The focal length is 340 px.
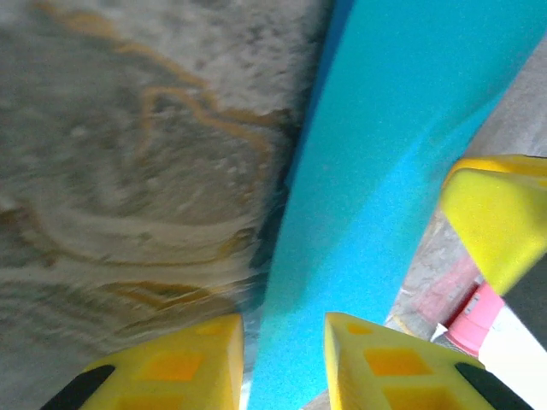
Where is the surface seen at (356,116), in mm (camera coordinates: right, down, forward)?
(18, -21, 77)

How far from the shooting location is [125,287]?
62mm

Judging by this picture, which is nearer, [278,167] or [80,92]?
[80,92]

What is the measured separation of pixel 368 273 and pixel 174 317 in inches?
3.26

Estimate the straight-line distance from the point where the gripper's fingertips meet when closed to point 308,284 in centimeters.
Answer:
1.8

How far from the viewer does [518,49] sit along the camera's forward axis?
0.375 ft

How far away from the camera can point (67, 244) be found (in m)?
0.051

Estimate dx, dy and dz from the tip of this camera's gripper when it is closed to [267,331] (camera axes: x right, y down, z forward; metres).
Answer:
(-0.004, 0.005, 0.012)

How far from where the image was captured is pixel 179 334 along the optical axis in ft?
0.250

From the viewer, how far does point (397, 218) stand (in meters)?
0.124

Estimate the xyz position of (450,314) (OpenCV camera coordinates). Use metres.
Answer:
(0.197, 0.125, 0.379)

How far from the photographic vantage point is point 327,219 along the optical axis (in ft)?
0.301

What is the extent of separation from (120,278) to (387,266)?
113 mm

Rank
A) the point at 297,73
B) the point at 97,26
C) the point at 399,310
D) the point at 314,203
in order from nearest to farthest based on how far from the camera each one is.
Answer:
the point at 97,26 → the point at 297,73 → the point at 314,203 → the point at 399,310

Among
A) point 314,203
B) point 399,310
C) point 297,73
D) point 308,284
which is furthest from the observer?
point 399,310

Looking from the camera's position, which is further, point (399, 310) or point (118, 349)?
point (399, 310)

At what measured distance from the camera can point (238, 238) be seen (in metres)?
0.076

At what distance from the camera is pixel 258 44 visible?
2.11 inches

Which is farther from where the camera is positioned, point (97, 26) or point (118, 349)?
point (118, 349)

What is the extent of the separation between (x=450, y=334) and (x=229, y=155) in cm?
39.5

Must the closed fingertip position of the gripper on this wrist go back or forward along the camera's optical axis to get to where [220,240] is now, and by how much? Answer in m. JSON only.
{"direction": "back", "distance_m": 0.021}

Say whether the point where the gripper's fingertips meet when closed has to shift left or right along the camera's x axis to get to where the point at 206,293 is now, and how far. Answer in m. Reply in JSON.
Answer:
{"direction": "left", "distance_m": 0.018}

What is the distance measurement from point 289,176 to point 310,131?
1.1cm

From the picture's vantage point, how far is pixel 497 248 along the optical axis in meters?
0.101

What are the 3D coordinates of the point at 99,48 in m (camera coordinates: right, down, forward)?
(-0.022, -0.019, 0.040)

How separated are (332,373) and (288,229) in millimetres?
36

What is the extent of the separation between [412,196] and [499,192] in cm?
2.8
